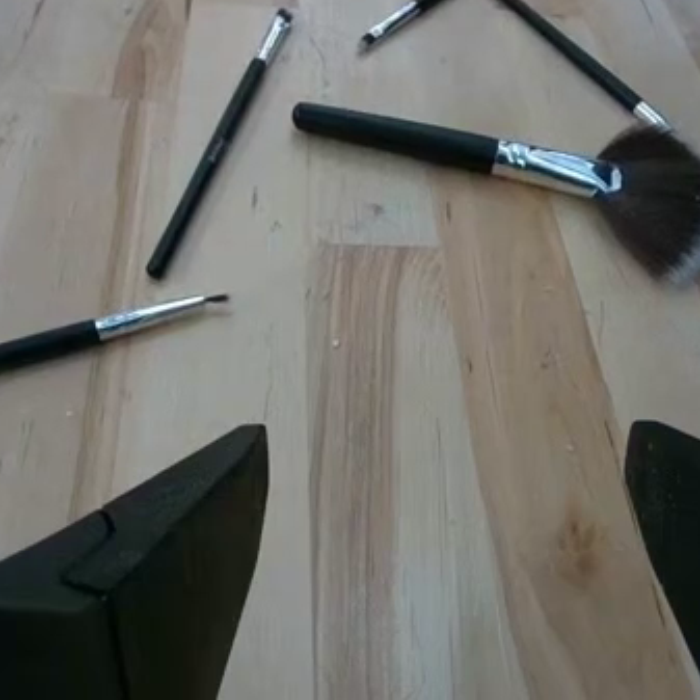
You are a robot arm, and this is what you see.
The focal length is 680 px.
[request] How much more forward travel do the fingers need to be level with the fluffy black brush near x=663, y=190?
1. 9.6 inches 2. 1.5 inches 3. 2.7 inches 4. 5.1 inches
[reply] 4. 5.1 inches
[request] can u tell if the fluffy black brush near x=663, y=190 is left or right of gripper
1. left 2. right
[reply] 2. right
